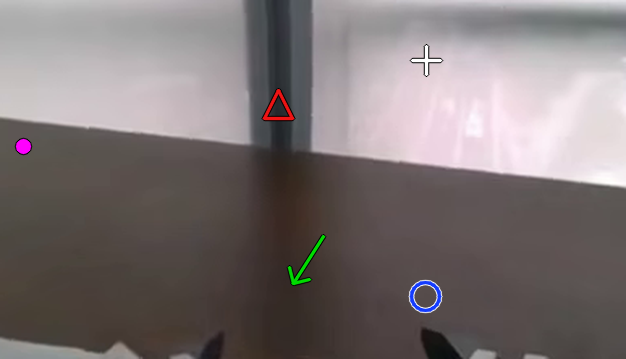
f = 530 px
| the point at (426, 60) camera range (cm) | 77.2 |
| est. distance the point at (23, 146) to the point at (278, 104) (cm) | 36.6 |
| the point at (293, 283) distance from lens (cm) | 42.0 |
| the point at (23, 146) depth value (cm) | 71.9 |
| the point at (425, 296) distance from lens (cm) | 40.2 |
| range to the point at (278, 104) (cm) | 82.8 |
